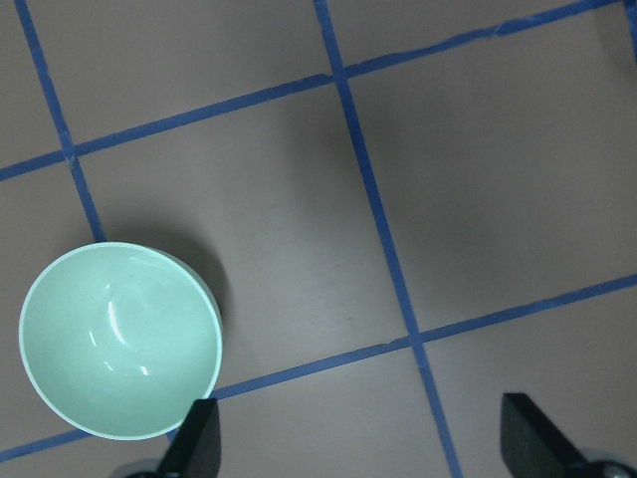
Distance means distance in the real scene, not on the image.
* **dist the point at (x=69, y=273) to the point at (x=622, y=93):** 18.2 inches
* **depth at the point at (x=69, y=273):** 13.6 inches
* **the point at (x=609, y=345) to the point at (x=567, y=68) straight line:** 9.4 inches
* **more distant of the point at (x=529, y=407) / the point at (x=609, y=345):** The point at (x=609, y=345)
* **est. distance the point at (x=529, y=407) to the point at (x=458, y=59):** 12.4 inches
* **depth at the point at (x=458, y=59):** 14.8 inches
